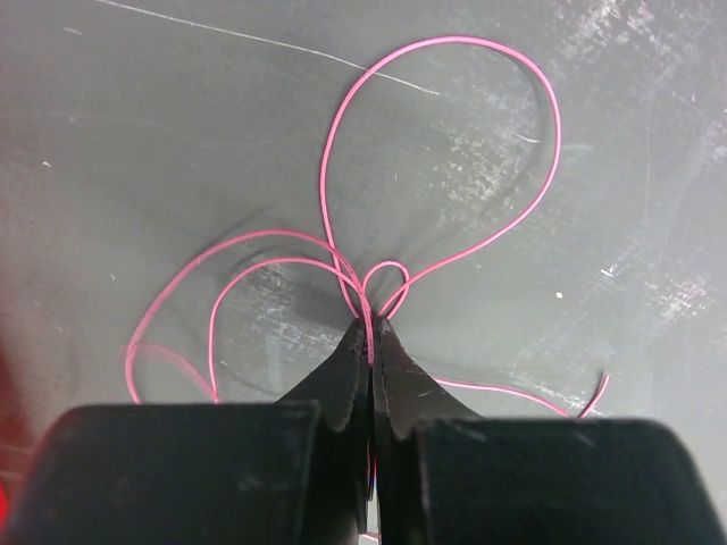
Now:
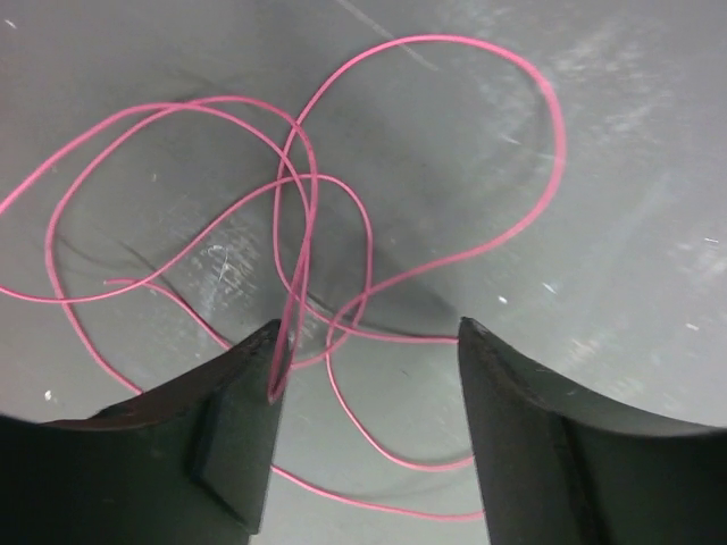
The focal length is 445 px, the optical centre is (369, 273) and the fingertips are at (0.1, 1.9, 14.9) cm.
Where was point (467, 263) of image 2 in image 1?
[515, 270]
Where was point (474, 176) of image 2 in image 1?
[502, 185]
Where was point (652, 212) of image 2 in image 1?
[702, 172]
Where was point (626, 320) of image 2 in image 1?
[696, 285]
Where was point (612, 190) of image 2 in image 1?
[652, 161]
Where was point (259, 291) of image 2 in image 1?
[320, 341]
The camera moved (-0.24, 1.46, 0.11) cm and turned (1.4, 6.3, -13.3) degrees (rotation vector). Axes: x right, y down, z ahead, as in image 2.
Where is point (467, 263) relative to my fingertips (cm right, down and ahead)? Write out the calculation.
Same point in image 1: (515, 270)
Lens distortion: small
With the camera's turn undone = (515, 270) rotated by (-1.4, -6.3, 13.3) degrees = (459, 308)
Disparity in y = 308 - 263 = 45 px
Pixels from centre = 308 - 273 = 35 px
Depth = (focal length * move down - pixels from centre * move ahead) / disparity = (445 * 1.46 - 35 * 0.11) / 45 = (649.7 - 3.85) / 45 = 645.85 / 45 = 14.4 cm
Right of the camera = (x - centre x) * depth / focal length = (467 - 369) * 14.4 / 445 = 3.2 cm
Down from the camera = (y - centre y) * depth / focal length = (263 - 273) * 14.4 / 445 = -0.3 cm
Offset = (right, down, depth) - fingertips = (3.2, -0.3, 14.4) - (0.1, 1.9, 14.9) = (3.1, -2.2, -0.5) cm
If I closed now, would that point be between the fingertips? maybe
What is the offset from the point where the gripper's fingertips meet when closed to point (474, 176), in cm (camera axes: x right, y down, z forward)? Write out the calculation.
Same point in image 1: (502, 185)
Lens distortion: small
With the camera's turn undone = (502, 185) rotated by (-1.4, -6.3, 13.3) degrees = (465, 225)
Disparity in y = 225 - 176 = 49 px
Pixels from centre = 225 - 273 = -48 px
Depth = (focal length * move down - pixels from centre * move ahead) / disparity = (445 * 1.46 - (-48) * 0.11) / 49 = (649.7 - (-5.28)) / 49 = 654.98 / 49 = 13.4 cm
Right of the camera = (x - centre x) * depth / focal length = (474 - 369) * 13.4 / 445 = 3.2 cm
Down from the camera = (y - centre y) * depth / focal length = (176 - 273) * 13.4 / 445 = -2.9 cm
Offset = (right, down, depth) - fingertips = (3.2, -2.9, 13.4) - (0.1, 1.9, 14.9) = (3.1, -4.8, -1.5) cm
If I closed now, would that point be between the fingertips? no
